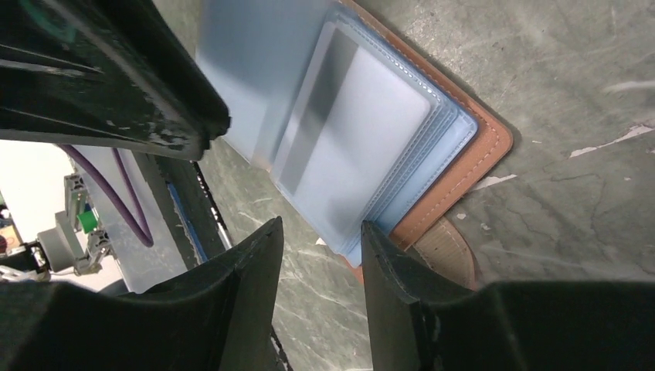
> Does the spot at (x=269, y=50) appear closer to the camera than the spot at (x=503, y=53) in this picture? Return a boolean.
False
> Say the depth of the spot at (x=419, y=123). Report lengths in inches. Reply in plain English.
The depth is 4.5 inches.
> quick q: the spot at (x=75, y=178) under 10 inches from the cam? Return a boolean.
False
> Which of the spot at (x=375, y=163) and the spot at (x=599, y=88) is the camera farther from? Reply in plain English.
The spot at (x=375, y=163), by depth.
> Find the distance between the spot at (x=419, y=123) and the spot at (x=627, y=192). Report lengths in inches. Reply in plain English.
I'd say 2.4 inches.
